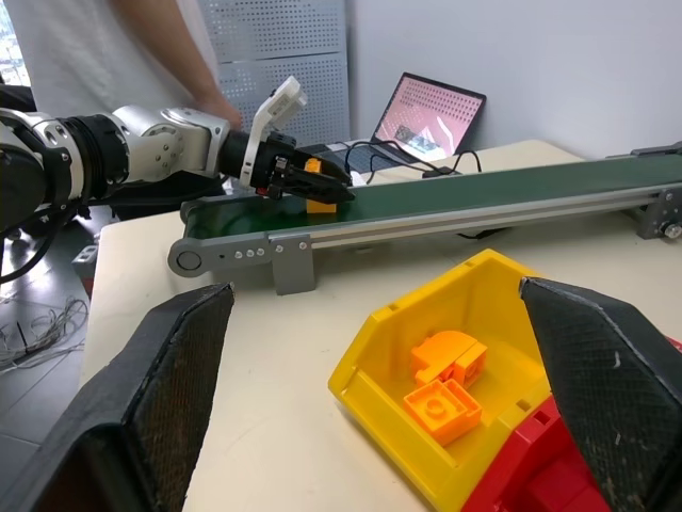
> Less than 1000 millimetres from the camera: is that where the spot at pixel <74, 37> is? Reply YES or NO.
YES
> Going by depth from the camera, is the spot at pixel <303, 308> the nearer one relative to the spot at pixel <571, 146>? Reply YES or NO.
YES
> In terms of distance from the camera, does the spot at pixel <656, 409> exceed the spot at pixel <390, 146>? Reply YES or NO.
NO
> Is the spot at pixel <274, 108> in front of the spot at pixel <509, 200>, as seen from the camera? Reply YES or NO.
YES
> How long would a straight line from the spot at pixel <274, 108> to the spot at pixel <74, 37> be? Answer in mm. A rough figure will do. Write numbers in words.
Five hundred forty-six millimetres
